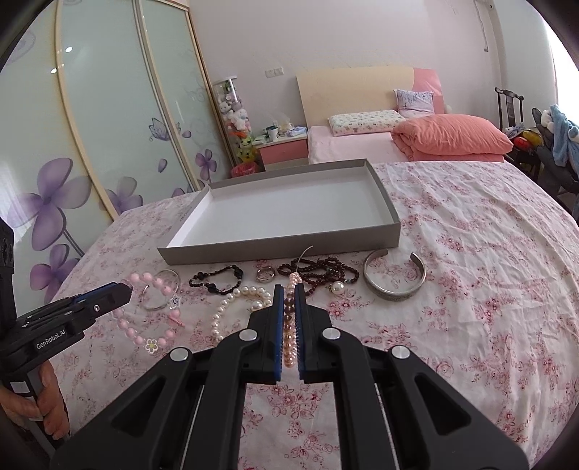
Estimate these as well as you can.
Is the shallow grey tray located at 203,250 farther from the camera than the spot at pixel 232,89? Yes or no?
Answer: No.
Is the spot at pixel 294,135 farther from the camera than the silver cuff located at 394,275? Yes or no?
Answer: Yes.
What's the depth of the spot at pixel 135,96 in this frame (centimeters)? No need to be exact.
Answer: 96
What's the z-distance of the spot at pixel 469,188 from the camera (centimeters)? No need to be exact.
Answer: 29
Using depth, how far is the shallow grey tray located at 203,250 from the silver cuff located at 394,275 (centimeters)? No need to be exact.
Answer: 23
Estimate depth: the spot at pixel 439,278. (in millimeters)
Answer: 185
